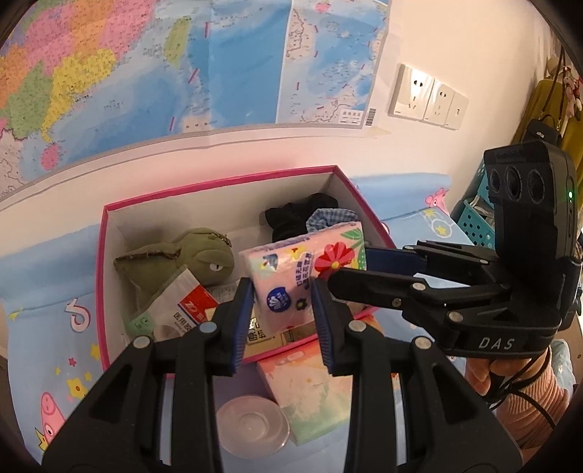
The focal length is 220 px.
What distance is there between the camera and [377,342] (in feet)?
0.216

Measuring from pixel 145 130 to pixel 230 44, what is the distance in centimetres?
11.9

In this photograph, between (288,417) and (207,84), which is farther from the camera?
(207,84)

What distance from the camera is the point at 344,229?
0.125m

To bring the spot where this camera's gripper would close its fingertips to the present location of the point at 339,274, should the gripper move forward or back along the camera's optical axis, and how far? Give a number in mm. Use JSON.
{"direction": "back", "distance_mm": 18}

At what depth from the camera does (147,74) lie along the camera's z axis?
0.140 m

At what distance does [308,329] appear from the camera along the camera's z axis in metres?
0.190

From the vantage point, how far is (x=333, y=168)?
27.3cm

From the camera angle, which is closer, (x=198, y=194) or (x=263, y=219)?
(x=198, y=194)

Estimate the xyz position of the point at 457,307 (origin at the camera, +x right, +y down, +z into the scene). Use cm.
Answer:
(7.8, 3.5, 7.3)

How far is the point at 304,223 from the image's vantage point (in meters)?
0.258

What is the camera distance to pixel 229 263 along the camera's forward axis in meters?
0.229

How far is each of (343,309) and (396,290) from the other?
2.9cm

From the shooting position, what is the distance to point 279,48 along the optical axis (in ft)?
0.556

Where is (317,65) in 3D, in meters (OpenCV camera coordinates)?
(0.038, -0.180, 0.196)

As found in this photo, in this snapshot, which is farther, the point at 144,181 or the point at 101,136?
the point at 144,181

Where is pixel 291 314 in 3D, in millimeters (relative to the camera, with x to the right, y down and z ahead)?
(5, 47, 119)

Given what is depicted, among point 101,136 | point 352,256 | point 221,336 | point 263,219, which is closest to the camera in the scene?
point 221,336

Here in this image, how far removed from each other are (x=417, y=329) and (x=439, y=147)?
0.378 meters

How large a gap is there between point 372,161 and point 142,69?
13.59 inches

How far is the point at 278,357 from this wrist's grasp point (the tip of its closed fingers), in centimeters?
8.1

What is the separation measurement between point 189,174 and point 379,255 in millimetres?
218

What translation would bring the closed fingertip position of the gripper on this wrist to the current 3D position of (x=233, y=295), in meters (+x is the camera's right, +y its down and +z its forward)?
(-0.053, 0.036, 0.100)

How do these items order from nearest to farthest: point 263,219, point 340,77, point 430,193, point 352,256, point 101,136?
point 352,256 → point 101,136 → point 340,77 → point 263,219 → point 430,193

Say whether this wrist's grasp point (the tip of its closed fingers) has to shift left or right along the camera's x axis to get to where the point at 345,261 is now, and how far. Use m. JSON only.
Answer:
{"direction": "right", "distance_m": 0.037}

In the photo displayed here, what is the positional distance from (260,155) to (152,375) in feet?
0.825

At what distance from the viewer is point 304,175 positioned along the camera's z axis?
0.265 metres
